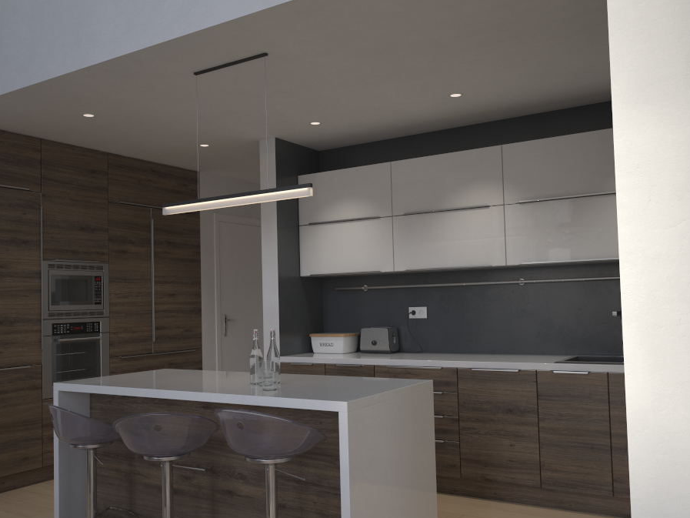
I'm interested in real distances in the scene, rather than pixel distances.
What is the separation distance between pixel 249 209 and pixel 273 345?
3.83 meters

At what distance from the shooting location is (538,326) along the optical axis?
4660 millimetres

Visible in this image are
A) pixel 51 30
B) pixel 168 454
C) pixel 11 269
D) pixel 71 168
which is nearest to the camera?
pixel 168 454

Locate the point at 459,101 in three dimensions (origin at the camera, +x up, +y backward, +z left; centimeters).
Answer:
(100, -438, -73)

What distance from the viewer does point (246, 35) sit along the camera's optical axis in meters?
3.22

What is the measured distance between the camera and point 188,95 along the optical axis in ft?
13.4

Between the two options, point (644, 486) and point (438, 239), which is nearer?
point (644, 486)

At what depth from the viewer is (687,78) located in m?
2.07

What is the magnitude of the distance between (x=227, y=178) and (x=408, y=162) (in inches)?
96.1

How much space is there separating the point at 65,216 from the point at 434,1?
3.40 metres

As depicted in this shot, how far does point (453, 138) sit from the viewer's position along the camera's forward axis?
16.6ft

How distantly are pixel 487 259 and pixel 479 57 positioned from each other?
1.43 meters

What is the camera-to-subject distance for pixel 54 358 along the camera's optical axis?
816 centimetres

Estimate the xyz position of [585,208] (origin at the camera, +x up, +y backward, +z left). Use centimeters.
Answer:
(31, -422, -148)

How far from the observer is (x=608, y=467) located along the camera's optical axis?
3.82m

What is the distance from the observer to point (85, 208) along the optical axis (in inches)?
207

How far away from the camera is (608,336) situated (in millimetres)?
4421

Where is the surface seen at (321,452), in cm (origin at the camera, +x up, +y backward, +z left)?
(-84, -293, 10)

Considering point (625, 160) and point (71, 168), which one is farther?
point (71, 168)

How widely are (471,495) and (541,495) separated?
443 millimetres

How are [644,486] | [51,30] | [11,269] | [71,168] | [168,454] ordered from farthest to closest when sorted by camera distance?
[71,168], [11,269], [51,30], [168,454], [644,486]

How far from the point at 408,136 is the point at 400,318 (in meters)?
1.39

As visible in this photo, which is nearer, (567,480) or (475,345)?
(567,480)
